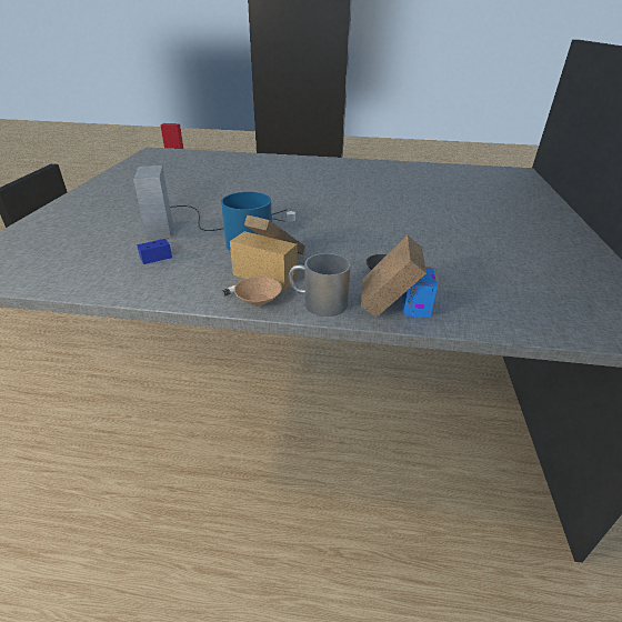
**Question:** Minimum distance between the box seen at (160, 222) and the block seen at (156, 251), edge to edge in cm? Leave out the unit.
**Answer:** 7.7

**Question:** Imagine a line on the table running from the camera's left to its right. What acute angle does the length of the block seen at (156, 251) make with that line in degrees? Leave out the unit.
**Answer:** 31

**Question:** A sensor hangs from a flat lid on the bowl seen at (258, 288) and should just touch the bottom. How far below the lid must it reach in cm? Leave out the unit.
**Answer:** 2.8

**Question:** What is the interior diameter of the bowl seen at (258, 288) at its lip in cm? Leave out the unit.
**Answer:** 9.4

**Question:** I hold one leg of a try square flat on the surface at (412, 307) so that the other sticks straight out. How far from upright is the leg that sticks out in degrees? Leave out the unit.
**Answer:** 90

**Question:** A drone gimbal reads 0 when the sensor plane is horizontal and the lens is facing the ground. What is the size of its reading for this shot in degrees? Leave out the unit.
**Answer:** 55

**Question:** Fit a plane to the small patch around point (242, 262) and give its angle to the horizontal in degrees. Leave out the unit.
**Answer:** 90

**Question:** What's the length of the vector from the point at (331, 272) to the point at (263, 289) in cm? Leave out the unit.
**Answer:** 15.1

